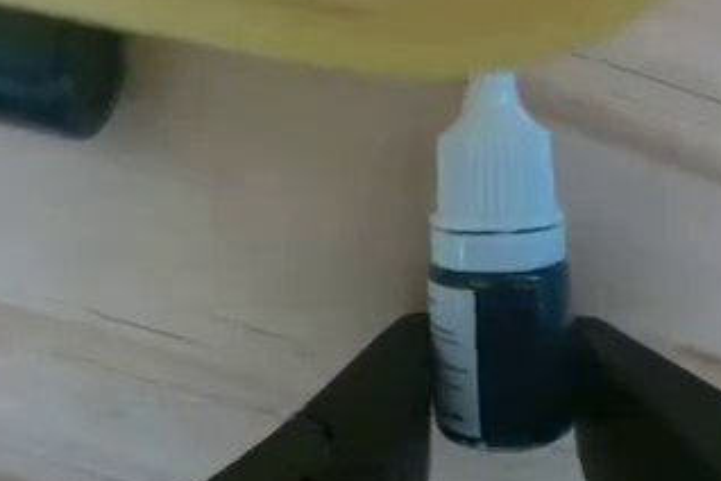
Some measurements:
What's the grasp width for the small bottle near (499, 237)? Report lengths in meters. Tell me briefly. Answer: Edge to edge, the small bottle near (499, 237) spans 0.016 m.
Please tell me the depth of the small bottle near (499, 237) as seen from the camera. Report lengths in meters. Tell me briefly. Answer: From where the picture was taken, the small bottle near (499, 237) is about 0.087 m away.
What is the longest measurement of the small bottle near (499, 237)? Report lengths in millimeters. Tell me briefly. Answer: The physical length of the small bottle near (499, 237) comes to roughly 45 mm.
